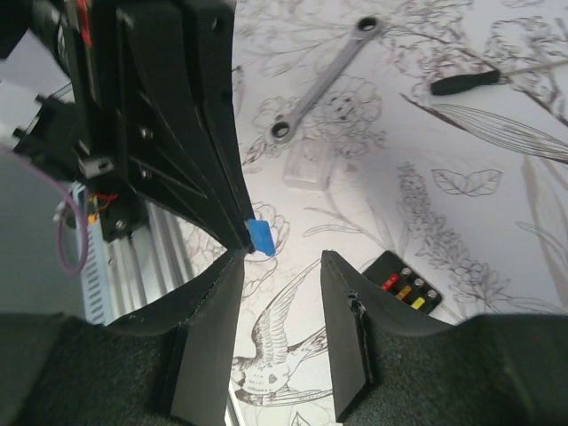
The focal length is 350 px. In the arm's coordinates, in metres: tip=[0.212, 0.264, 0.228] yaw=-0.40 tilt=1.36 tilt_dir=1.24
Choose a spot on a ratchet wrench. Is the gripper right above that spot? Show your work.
Ratchet wrench: at (282, 130)
Going straight down, the gripper lands at: (350, 333)
Offset right in the picture ≈ -0.068 m
Offset up in the picture ≈ 0.263 m
Picture right, in the arm's axes = (cos(yaw), sin(yaw)) = (cos(-0.40), sin(-0.40)) = (0.921, -0.389)
Picture up, in the arm's axes = (-sin(yaw), cos(yaw)) = (0.389, 0.921)
Move = offset right × picture right + offset up × picture up = -0.068 × (0.921, -0.389) + 0.263 × (0.389, 0.921) = (0.040, 0.269) m
New position = tip + move = (0.212, 0.264) + (0.040, 0.269) = (0.252, 0.533) m
Length of the move = √(0.040² + 0.269²) = 0.272 m
Lined up (within 0.02 m)? 0.272 ≥ 0.02, so no
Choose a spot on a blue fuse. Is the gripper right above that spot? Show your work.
Blue fuse: at (259, 228)
Going straight down, the gripper lands at: (350, 333)
Offset right in the picture ≈ -0.014 m
Offset up in the picture ≈ 0.022 m
Picture right, in the arm's axes = (cos(yaw), sin(yaw)) = (cos(-0.40), sin(-0.40)) = (0.921, -0.389)
Picture up, in the arm's axes = (-sin(yaw), cos(yaw)) = (0.389, 0.921)
Move = offset right × picture right + offset up × picture up = -0.014 × (0.921, -0.389) + 0.022 × (0.389, 0.921) = (-0.004, 0.026) m
New position = tip + move = (0.212, 0.264) + (-0.004, 0.026) = (0.208, 0.290) m
Length of the move = √((-0.004)² + 0.026²) = 0.026 m
Lined up (within 0.02 m)? 0.026 ≥ 0.02, so no
